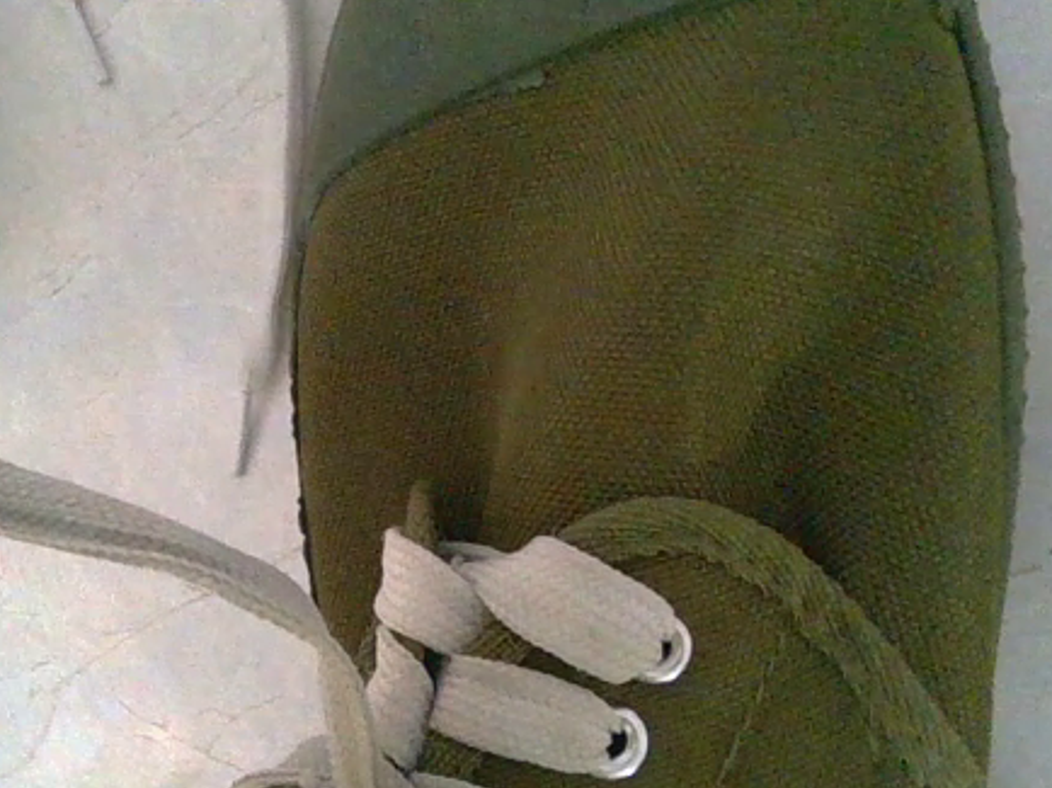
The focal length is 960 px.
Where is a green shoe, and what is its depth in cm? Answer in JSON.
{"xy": [653, 282], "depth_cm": 10.8}
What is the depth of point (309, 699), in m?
0.205
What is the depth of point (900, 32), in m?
0.099
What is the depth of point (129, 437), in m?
0.221
